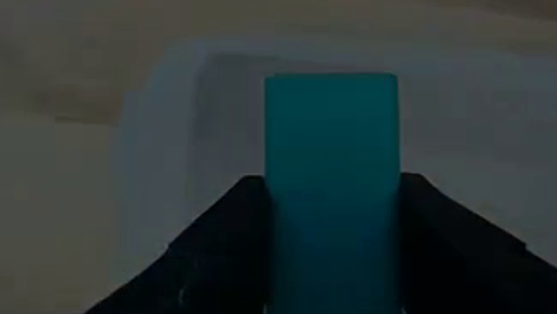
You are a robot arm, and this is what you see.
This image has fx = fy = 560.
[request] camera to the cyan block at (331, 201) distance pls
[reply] 9.6 cm
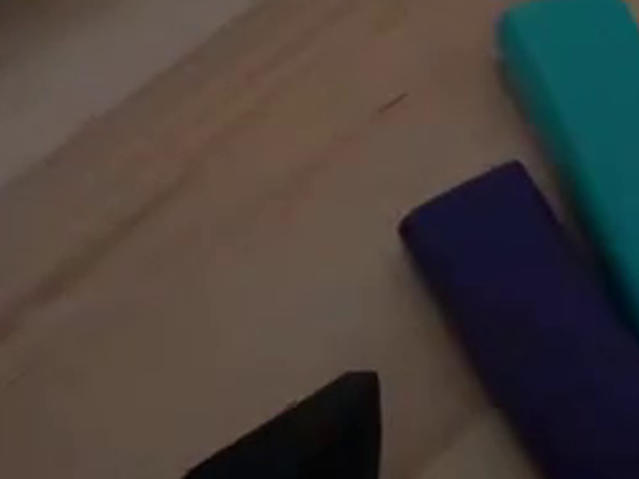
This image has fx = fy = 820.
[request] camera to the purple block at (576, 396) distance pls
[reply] 11.7 cm
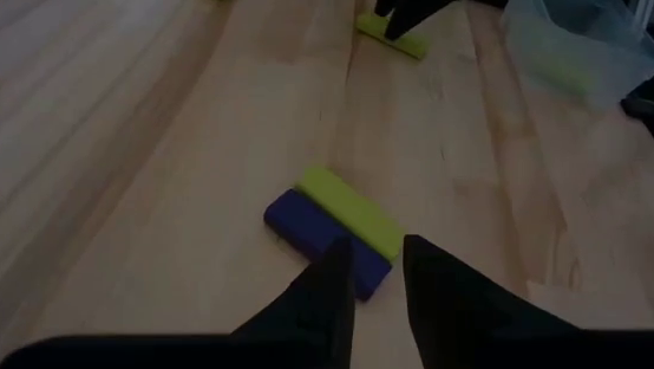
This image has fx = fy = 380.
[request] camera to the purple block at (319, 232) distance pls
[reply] 21.6 cm
